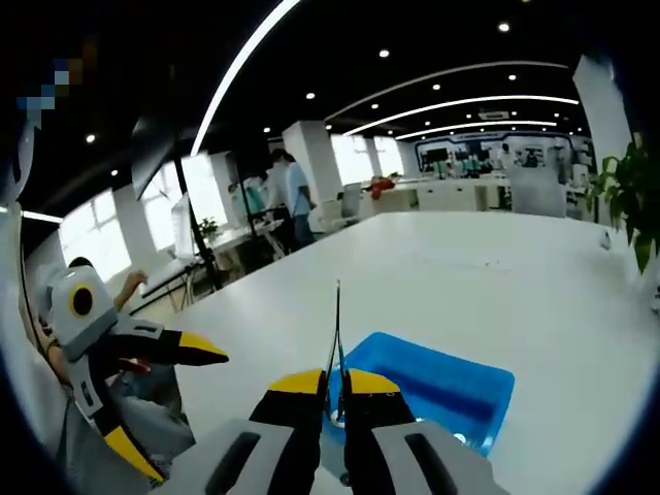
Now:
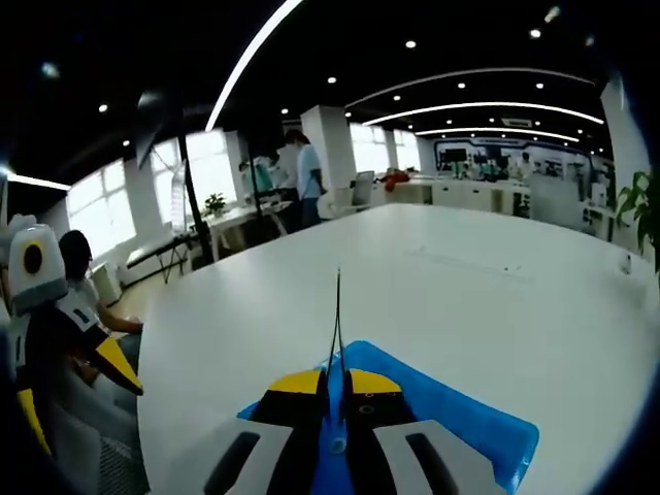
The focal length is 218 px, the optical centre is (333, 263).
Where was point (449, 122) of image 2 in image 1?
[427, 123]
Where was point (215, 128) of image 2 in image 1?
[200, 151]
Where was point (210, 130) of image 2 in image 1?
[196, 154]
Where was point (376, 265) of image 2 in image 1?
[375, 273]
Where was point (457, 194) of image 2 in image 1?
[441, 194]
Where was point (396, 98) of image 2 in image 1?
[374, 106]
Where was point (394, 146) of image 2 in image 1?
[376, 153]
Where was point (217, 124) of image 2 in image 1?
[202, 147]
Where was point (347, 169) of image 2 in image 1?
[332, 181]
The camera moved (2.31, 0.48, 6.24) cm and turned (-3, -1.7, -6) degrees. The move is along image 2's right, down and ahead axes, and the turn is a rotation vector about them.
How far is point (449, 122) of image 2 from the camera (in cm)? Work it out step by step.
Same point in image 1: (427, 123)
Lens distortion: too large to triangulate
Estimated depth ≈ 415.5 cm
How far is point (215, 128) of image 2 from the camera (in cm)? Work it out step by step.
Same point in image 1: (200, 151)
Lens distortion: too large to triangulate
Estimated depth ≈ 319.7 cm
